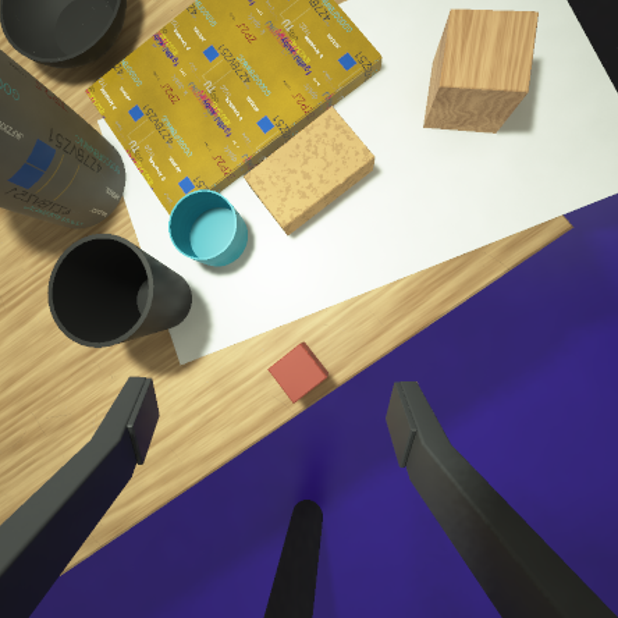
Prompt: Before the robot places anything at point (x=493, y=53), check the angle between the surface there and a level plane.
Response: ~0 degrees

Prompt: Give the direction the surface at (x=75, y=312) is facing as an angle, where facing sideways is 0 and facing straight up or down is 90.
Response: ~7 degrees

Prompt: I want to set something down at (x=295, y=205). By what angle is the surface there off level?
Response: ~1 degree

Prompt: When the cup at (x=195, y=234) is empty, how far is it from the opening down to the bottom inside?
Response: ~35 millimetres

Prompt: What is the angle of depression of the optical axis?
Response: ~84 degrees

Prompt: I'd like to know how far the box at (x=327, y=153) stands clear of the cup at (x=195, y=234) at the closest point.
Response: ~19 millimetres

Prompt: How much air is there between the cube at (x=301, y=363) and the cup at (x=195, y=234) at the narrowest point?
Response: ~84 millimetres

